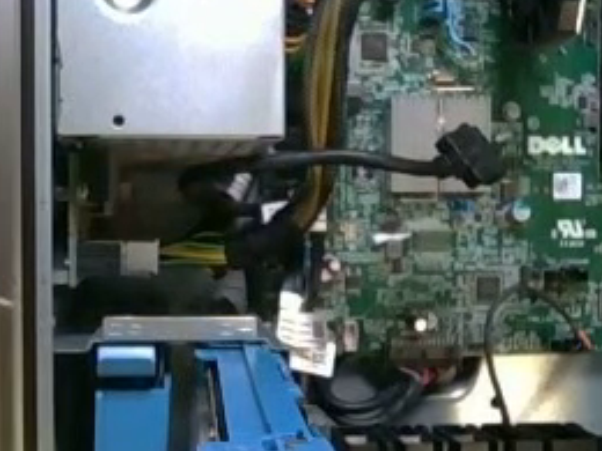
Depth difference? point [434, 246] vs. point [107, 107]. 16.8 centimetres.
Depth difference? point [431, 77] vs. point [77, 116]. 16.8 centimetres.
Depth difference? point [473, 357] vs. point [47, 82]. 19.7 centimetres.
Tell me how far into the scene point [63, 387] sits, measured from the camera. 26.8 centimetres.
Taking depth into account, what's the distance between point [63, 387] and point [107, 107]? 8.6 centimetres.
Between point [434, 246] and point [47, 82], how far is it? 22.1 centimetres.
